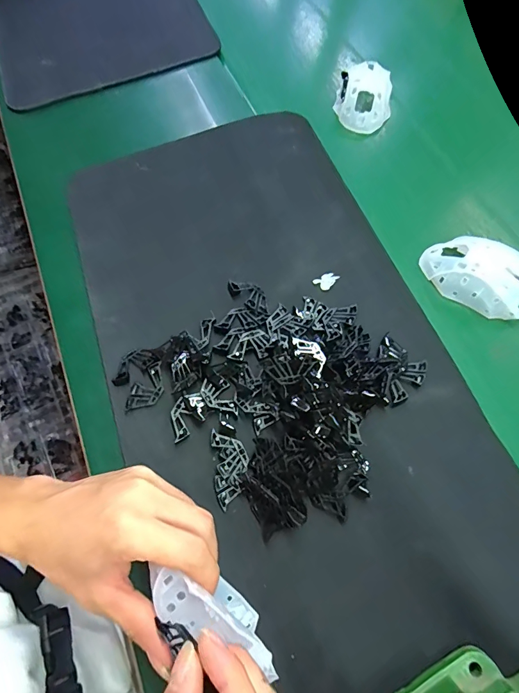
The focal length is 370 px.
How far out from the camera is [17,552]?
0.749 feet

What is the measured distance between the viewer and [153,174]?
434 millimetres

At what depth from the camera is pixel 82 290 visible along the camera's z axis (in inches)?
15.43

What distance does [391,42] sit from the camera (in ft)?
3.406

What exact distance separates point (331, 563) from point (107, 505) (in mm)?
171

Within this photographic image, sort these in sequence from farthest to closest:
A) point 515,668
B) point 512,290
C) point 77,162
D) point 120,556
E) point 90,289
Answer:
point 77,162 → point 90,289 → point 512,290 → point 515,668 → point 120,556

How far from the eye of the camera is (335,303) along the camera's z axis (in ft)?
1.174

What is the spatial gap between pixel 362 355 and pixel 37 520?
0.876 ft

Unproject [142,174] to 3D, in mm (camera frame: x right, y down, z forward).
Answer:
(-137, -201, 437)

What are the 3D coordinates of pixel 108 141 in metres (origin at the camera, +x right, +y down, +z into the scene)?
(-0.201, -0.273, 0.498)

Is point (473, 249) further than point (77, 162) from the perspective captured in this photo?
No

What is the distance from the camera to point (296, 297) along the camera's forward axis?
0.365 m

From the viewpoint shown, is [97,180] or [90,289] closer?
[90,289]

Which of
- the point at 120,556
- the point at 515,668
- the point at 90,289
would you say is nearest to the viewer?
the point at 120,556

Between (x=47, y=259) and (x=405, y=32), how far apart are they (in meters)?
1.157

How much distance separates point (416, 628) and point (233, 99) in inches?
25.78

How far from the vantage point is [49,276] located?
1.345 feet

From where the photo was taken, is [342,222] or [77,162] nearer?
[342,222]

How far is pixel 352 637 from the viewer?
0.265 m

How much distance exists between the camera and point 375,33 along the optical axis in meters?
1.015

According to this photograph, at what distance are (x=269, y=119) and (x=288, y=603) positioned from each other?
0.507 metres

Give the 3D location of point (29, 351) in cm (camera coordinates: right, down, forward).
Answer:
(-55.4, 1.2, 89.8)

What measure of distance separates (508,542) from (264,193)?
38.0 centimetres
